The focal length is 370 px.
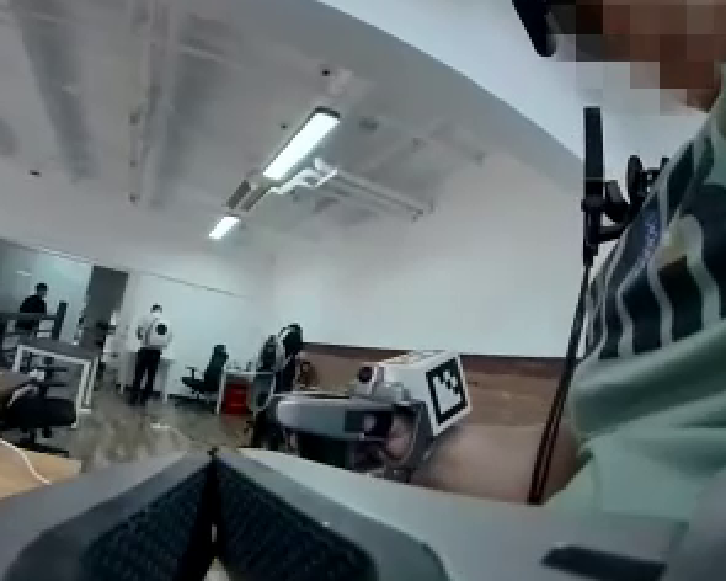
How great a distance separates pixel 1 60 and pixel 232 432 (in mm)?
5487

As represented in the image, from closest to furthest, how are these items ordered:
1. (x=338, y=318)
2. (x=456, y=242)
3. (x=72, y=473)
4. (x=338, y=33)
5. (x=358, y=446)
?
(x=358, y=446), (x=72, y=473), (x=338, y=33), (x=456, y=242), (x=338, y=318)

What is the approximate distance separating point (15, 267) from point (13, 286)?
1.139 ft

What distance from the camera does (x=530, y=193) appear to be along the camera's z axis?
113.49 inches

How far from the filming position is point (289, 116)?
11.016 feet

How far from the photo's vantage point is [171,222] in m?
5.424

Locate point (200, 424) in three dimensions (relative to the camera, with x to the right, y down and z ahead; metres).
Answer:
(-2.055, 1.873, 4.565)

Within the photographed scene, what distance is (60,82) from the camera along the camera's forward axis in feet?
8.972

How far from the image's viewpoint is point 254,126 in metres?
3.528

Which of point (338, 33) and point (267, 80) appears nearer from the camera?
point (338, 33)

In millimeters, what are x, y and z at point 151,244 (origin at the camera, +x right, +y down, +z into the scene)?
(-3307, -723, 5235)

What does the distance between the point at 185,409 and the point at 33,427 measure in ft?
11.546

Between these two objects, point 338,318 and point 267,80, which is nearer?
point 267,80

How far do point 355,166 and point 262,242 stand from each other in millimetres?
2897

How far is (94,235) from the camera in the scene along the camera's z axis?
15.563ft

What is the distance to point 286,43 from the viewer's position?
106.6 cm

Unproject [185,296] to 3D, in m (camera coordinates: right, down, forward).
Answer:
(-2.733, 0.129, 5.411)

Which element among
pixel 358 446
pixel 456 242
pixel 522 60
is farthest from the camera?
pixel 456 242

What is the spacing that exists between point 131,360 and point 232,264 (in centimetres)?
231.2

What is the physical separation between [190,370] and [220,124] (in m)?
3.839

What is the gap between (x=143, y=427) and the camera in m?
3.663

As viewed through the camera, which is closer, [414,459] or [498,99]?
[414,459]

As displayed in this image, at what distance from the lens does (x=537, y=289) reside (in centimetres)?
270.6
